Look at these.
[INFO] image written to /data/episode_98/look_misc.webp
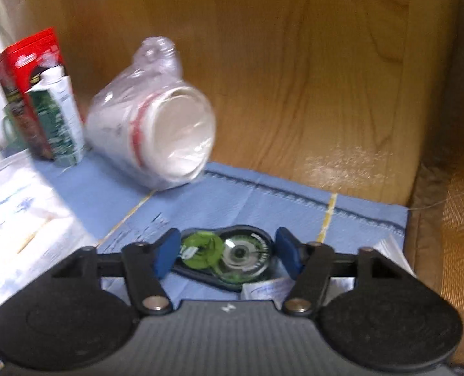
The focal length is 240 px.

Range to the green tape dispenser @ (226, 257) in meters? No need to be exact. 0.13 metres
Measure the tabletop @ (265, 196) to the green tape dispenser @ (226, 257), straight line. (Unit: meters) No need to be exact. 0.08 metres
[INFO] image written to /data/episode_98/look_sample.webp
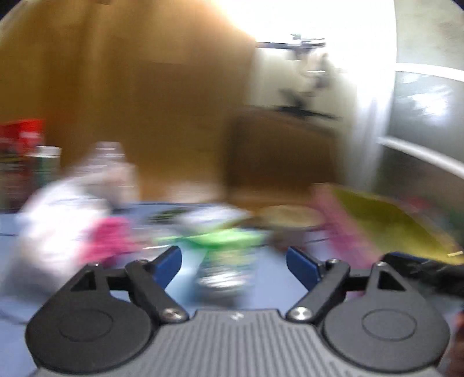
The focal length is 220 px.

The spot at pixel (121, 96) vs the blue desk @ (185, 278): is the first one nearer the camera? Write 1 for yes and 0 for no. 0
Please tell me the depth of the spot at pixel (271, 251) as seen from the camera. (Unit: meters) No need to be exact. 0.34 metres
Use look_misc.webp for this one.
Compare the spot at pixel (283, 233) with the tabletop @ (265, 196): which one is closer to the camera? the spot at pixel (283, 233)
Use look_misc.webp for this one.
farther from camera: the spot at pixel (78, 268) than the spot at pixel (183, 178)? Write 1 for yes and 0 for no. 0
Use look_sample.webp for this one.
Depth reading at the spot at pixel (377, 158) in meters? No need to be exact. 0.63 metres
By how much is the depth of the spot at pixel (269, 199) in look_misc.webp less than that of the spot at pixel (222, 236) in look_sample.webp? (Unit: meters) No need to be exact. 0.13 metres
